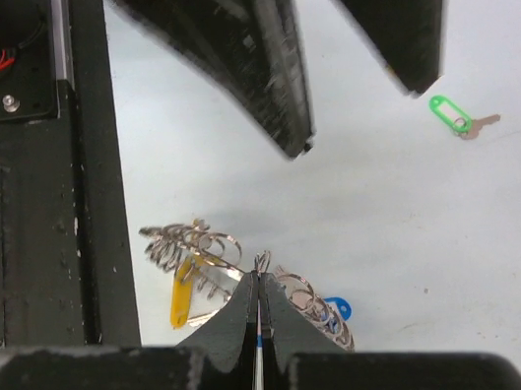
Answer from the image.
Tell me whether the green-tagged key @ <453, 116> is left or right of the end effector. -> Right for the green-tagged key @ <453, 116>.
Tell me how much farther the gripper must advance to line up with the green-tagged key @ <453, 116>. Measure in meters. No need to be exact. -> 0.26 m ahead.
